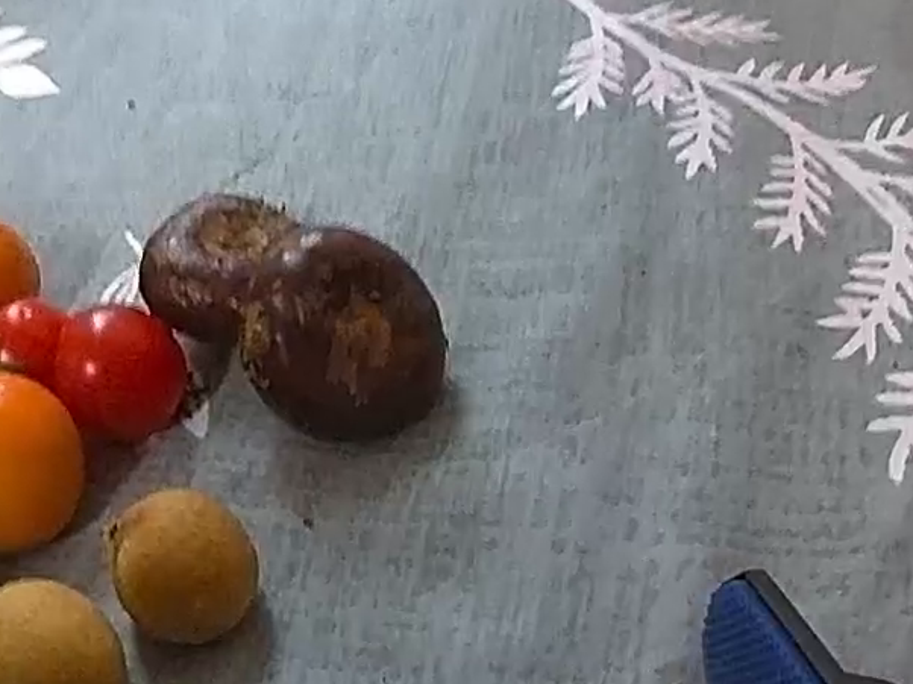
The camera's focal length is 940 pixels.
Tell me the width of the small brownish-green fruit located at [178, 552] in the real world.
0.025 m.
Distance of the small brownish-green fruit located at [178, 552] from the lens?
0.155 m.
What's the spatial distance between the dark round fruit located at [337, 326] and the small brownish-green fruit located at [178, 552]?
0.054 m.
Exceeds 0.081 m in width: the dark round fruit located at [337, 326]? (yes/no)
No.
